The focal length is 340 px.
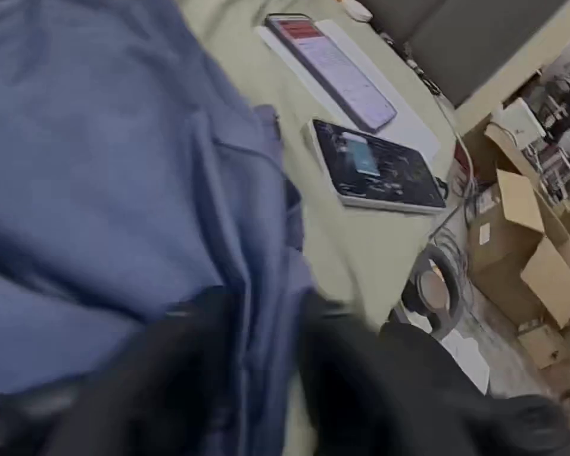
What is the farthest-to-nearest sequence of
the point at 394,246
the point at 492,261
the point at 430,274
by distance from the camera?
the point at 492,261 → the point at 430,274 → the point at 394,246

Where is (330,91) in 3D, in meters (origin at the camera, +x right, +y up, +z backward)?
(0.044, 0.123, -0.289)

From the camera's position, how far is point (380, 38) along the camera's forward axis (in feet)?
1.537

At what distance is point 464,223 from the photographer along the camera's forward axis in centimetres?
157.1

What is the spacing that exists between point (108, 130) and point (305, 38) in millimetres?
256

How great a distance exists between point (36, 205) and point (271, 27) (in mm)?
278

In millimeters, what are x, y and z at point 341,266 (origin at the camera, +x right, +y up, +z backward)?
(33, -23, -196)

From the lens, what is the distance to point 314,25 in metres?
0.333

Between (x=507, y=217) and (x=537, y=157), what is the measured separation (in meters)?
0.734

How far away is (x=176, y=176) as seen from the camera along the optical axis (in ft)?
0.440

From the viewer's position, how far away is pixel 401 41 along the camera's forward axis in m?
0.503

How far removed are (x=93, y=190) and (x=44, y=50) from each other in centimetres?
8.6

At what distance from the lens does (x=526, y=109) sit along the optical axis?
1.506m

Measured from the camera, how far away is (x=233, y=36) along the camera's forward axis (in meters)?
0.246

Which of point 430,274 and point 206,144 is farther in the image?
point 430,274

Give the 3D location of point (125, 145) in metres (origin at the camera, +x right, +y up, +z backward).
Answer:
(-0.066, 0.032, -0.127)

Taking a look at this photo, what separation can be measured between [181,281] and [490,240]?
5.258ft

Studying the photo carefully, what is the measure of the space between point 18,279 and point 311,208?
155mm

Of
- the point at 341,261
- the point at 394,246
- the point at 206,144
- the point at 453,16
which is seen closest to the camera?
the point at 206,144

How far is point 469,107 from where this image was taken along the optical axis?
0.504m

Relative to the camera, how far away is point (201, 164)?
0.459 feet

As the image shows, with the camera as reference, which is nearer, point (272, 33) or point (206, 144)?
point (206, 144)

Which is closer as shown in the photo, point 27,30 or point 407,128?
point 27,30
